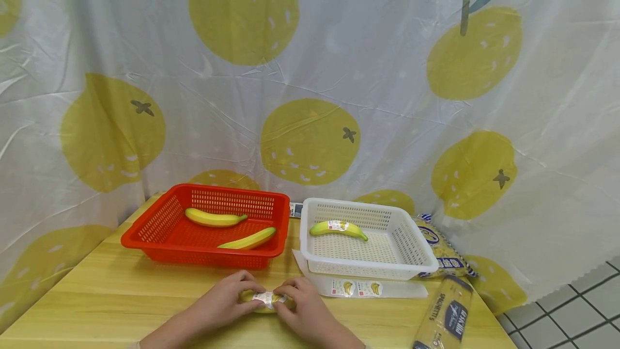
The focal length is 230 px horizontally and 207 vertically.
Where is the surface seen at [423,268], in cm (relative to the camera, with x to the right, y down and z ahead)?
(27.8, 26.8, 59.4)

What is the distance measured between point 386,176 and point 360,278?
0.39 metres

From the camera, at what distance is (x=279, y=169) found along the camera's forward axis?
782 millimetres

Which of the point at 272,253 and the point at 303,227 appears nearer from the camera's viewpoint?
the point at 272,253

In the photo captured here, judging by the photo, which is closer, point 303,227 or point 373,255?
point 303,227

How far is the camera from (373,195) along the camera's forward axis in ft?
2.78

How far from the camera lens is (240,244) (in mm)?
573

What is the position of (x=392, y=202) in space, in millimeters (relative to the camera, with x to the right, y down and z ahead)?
(288, 116, 871)

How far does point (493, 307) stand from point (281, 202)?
64.3cm

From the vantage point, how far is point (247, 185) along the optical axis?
82.6 centimetres

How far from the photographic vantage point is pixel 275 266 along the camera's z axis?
610mm

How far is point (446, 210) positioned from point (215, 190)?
0.80 meters

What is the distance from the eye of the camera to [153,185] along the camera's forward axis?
2.532ft

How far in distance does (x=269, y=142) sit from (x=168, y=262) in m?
0.44

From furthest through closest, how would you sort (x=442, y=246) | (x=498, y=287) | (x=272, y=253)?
(x=442, y=246), (x=498, y=287), (x=272, y=253)

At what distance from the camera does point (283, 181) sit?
811mm

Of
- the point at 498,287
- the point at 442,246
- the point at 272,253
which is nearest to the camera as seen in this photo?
the point at 272,253

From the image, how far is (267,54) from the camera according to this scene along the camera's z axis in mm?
601

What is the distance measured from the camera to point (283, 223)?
621 mm

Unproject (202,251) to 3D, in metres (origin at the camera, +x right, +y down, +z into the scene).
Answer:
(-0.269, 0.201, 0.538)

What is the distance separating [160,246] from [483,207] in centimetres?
86.3

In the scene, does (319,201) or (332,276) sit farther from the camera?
(319,201)

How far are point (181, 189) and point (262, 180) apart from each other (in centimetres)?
24.8
